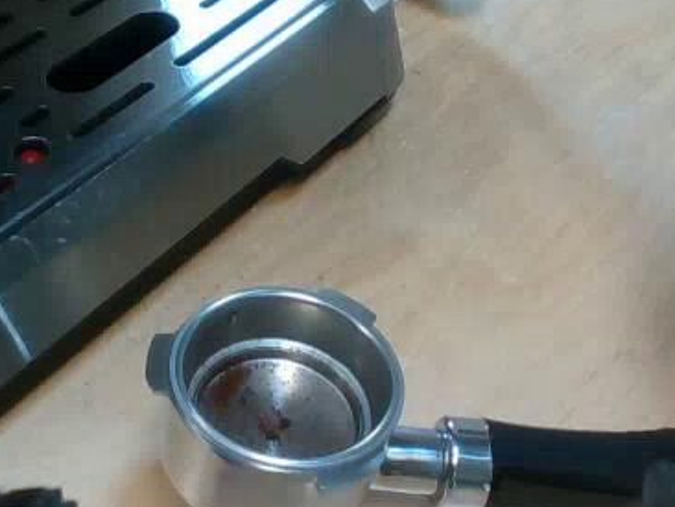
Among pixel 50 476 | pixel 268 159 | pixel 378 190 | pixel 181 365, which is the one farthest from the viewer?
pixel 378 190

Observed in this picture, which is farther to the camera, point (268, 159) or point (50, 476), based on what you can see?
point (268, 159)

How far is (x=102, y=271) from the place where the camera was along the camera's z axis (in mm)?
337

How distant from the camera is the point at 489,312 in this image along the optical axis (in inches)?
15.05

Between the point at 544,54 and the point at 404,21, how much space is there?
2.53 inches

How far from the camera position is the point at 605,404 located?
0.356 m

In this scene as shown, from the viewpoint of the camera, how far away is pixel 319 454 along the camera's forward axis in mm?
281

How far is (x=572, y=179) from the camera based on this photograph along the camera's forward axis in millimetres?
437

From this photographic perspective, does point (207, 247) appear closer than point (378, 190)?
Yes

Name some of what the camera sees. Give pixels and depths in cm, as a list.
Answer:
- espresso machine [2, 117]: 35.1 cm
- pale wooden table [613, 172]: 44.2 cm

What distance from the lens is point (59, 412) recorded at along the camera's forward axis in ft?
1.116

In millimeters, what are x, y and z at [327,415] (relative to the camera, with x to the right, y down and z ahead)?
(-3, 42, 290)

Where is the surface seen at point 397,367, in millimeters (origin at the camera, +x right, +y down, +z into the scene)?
(15, 29, 284)

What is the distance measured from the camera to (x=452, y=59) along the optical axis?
0.491 metres

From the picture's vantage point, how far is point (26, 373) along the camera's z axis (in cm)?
35.0

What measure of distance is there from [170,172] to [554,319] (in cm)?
13.8

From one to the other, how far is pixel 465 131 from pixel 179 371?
0.729ft

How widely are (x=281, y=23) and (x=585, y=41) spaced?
171 millimetres
